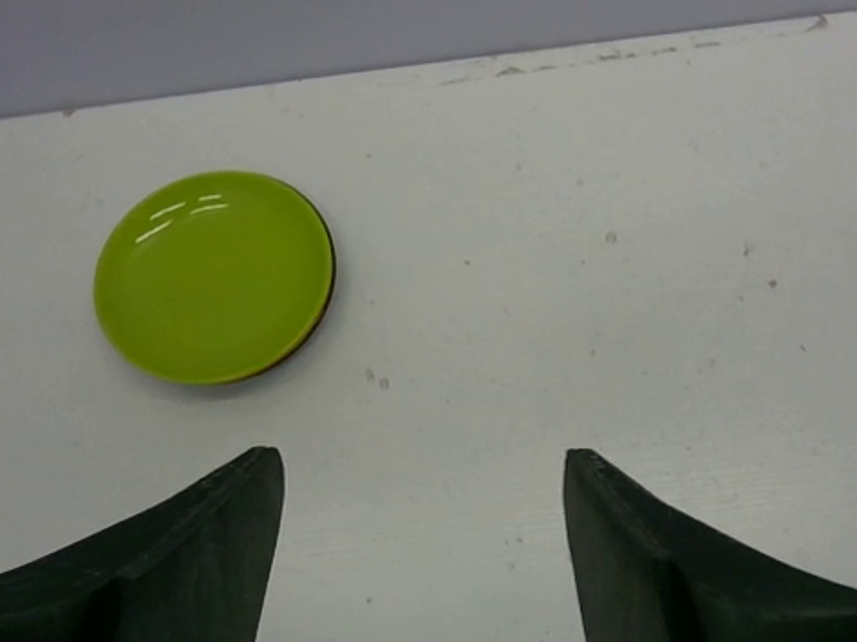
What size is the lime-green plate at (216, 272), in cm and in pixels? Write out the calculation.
Real size ≈ 15.2 cm
Opposite edges: (94, 278), (333, 278)
Size in the image = 333 - 94 = 239 px
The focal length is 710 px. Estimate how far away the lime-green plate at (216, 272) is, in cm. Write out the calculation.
Distance from the camera = focal length × real size / size in the image = 710 × 15.2 / 239 = 45.2 cm
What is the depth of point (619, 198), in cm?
47.8
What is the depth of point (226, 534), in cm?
11.5
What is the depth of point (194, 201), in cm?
46.9
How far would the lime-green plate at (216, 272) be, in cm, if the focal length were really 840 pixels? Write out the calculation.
Distance from the camera = focal length × real size / size in the image = 840 × 15.2 / 239 = 53.4 cm
